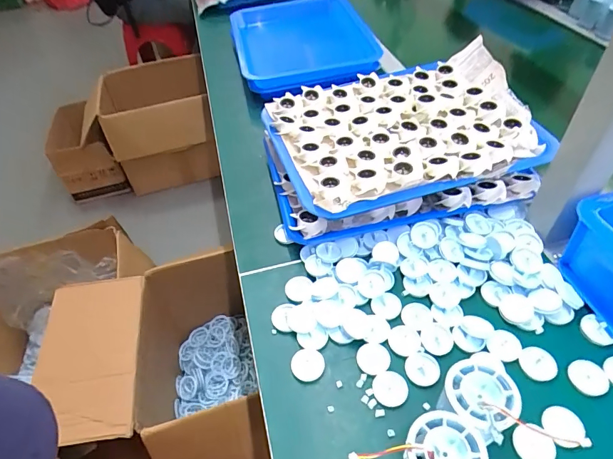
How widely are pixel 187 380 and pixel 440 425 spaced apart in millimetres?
842

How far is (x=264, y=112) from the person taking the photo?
0.573 meters

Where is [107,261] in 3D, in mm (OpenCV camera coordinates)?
(-508, 83, 1030)

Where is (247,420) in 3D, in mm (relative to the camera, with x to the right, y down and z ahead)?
(-100, 323, 683)

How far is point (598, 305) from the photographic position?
1.332 ft

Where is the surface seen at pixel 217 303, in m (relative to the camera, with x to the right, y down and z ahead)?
(-0.238, 0.198, 1.079)

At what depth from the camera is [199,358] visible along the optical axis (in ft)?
3.434

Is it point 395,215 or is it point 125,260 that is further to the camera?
point 125,260

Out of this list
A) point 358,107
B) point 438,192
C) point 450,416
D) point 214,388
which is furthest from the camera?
point 214,388

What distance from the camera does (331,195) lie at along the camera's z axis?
453 mm

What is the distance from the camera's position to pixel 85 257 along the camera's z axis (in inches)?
40.31

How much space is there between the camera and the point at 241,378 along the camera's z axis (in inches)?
39.36

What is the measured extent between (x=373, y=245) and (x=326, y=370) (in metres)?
0.161

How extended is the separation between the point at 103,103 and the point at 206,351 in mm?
1394

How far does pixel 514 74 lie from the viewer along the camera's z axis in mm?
1411

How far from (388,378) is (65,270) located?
912 mm

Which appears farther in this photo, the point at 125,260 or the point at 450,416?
the point at 125,260

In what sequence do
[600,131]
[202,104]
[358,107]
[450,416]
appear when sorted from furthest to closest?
1. [202,104]
2. [358,107]
3. [600,131]
4. [450,416]

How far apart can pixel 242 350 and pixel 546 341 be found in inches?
30.49

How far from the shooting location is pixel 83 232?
1003 millimetres

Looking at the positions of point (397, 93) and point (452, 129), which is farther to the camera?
point (397, 93)

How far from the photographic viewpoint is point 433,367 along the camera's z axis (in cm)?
38.4

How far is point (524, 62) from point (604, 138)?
47.73 inches
